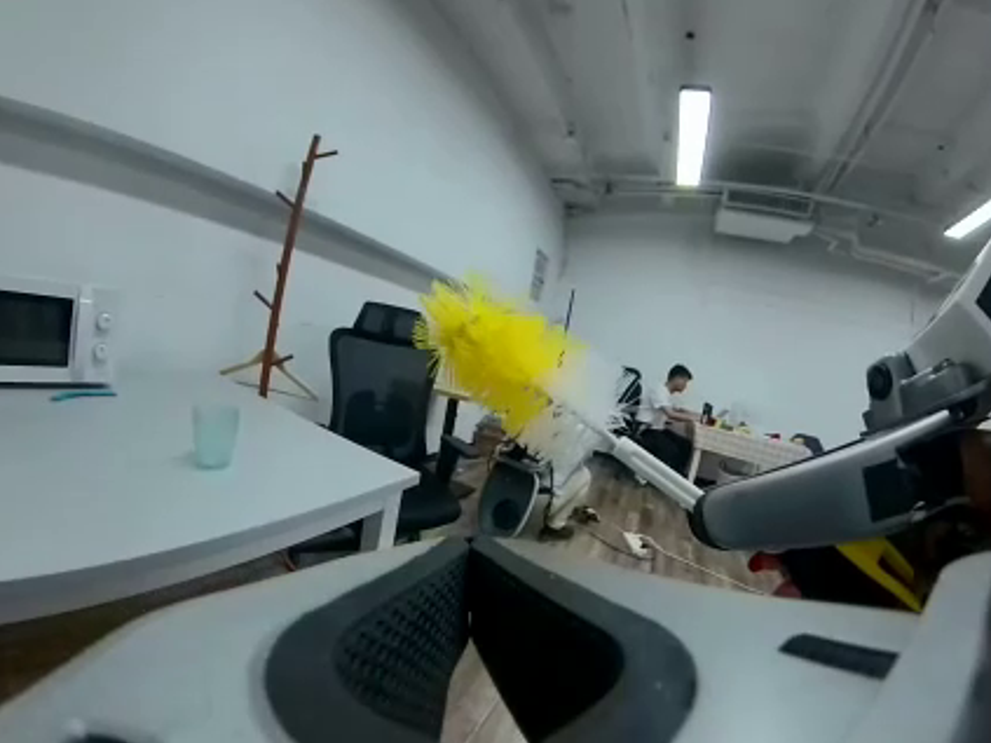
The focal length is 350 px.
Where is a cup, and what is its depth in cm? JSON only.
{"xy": [216, 420], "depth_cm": 47.2}
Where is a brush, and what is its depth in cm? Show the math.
Location: (549, 390)
Edge pixels: (524, 444), (595, 356)
Size in pixels = sqrt((595 - 524)**2 + (444 - 356)**2) = 113 px
Physical size ~ 5.1 cm
Depth = focal length * physical size / size in pixels = 350 * 5.1 / 113 = 15.8 cm
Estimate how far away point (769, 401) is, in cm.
304.5
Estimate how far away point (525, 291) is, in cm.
344.6
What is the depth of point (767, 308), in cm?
307.6
